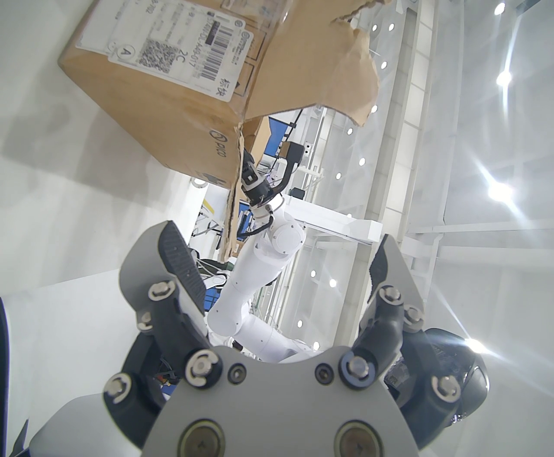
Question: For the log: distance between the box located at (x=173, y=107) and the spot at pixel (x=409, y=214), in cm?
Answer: 585 cm

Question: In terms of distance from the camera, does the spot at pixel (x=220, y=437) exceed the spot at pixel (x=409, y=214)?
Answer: no

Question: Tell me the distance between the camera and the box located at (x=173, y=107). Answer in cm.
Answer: 18 cm

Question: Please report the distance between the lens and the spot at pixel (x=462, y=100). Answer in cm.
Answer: 413 cm

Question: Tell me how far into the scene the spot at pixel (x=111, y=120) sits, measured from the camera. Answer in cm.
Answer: 24 cm

